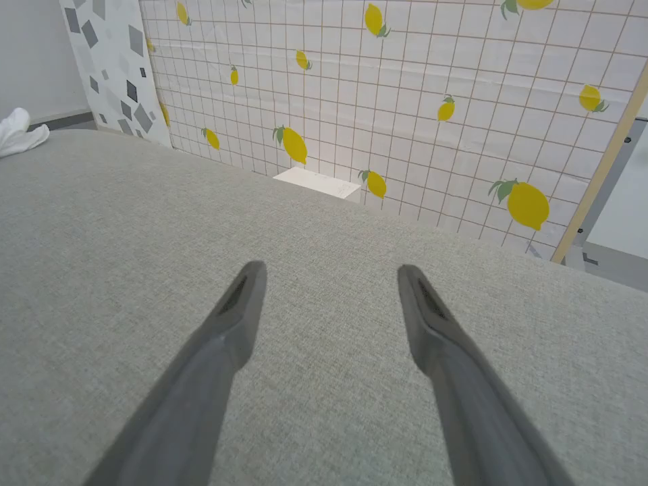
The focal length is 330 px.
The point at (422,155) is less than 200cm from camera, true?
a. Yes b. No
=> a. Yes
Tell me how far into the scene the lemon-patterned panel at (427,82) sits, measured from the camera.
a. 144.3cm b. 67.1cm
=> b. 67.1cm
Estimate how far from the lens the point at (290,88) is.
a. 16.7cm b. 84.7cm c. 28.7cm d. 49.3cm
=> b. 84.7cm
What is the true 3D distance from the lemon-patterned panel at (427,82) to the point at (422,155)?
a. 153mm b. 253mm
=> a. 153mm
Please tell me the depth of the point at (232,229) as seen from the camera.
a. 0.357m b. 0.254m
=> b. 0.254m
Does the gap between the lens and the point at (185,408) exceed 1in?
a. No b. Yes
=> b. Yes
